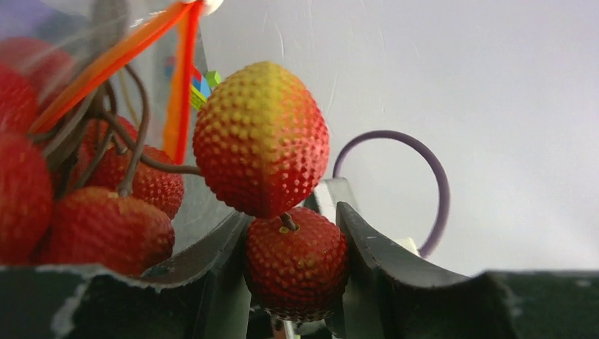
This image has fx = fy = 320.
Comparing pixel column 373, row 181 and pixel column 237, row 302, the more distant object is pixel column 373, row 181.
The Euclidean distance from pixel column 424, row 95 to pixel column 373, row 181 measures 21.3 cm.
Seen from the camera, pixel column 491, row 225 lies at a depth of 69.0 cm.
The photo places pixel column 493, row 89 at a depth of 62.3 cm.
